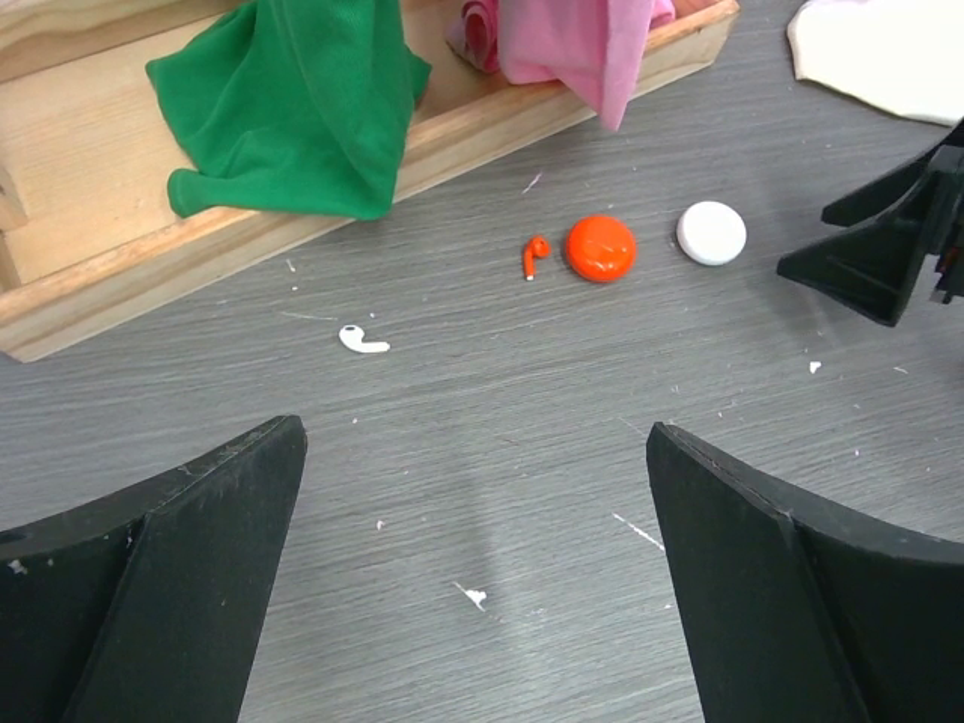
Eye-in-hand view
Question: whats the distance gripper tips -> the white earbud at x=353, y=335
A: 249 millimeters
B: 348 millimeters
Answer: A

